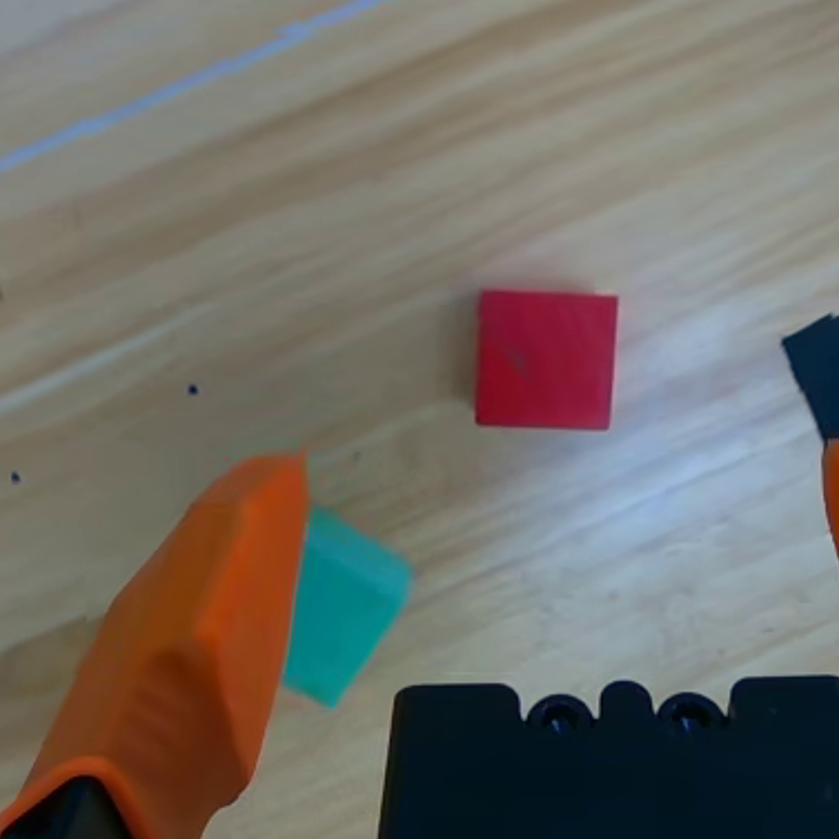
Query: From the camera's viewpoint, should the red cube seen at (546, 341) be moved right or left to close the sideways gap to the teal-green cube seen at (352, 590)?
Result: Left
Query: If a wiper moved leftward across the whole photo, which would it pass later, the red cube seen at (546, 341) or the teal-green cube seen at (352, 590)?
Result: The teal-green cube
